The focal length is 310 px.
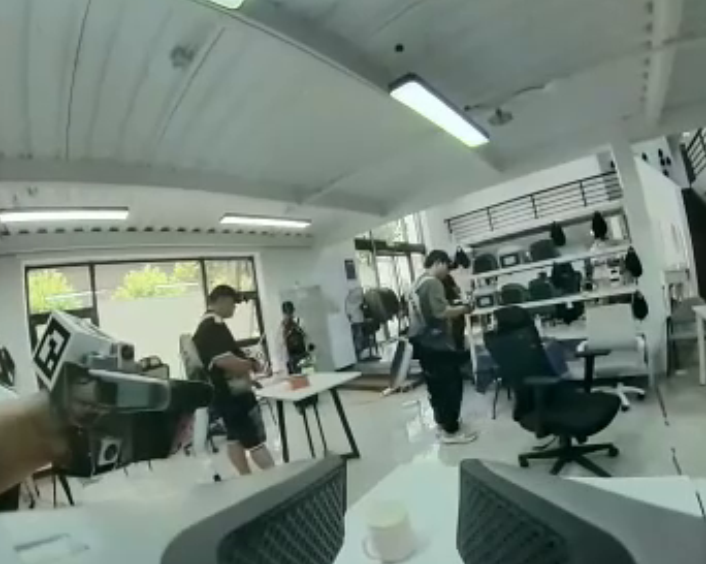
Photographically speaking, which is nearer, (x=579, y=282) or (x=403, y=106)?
(x=403, y=106)

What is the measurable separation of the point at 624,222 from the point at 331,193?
11.823 ft

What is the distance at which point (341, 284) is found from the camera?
6.231 m

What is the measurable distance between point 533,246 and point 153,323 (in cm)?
531.3

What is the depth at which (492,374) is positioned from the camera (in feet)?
8.414

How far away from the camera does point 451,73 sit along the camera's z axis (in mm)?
2020

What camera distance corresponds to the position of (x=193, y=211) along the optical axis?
158.02 inches

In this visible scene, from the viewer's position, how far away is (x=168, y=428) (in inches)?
10.97

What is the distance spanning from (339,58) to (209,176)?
187.2 cm

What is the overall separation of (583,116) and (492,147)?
1.055m

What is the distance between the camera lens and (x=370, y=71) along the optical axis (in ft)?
6.086

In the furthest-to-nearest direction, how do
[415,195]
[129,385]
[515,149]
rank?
[415,195] → [515,149] → [129,385]

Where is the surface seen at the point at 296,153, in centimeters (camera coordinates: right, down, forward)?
(-55.9, -122.3, 295.5)

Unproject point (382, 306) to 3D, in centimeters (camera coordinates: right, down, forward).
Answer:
(57.1, 47.7, 604.7)

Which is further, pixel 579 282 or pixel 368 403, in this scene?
pixel 368 403

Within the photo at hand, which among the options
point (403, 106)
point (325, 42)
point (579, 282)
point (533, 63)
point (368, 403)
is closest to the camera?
point (325, 42)

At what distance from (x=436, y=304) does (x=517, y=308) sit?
690 mm

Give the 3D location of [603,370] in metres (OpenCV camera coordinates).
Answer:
(2.176, 0.757, 2.137)

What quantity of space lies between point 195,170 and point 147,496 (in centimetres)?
302.1

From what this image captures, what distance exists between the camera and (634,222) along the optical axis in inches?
96.50

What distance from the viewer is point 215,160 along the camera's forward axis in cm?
276.0

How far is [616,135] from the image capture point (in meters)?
2.545
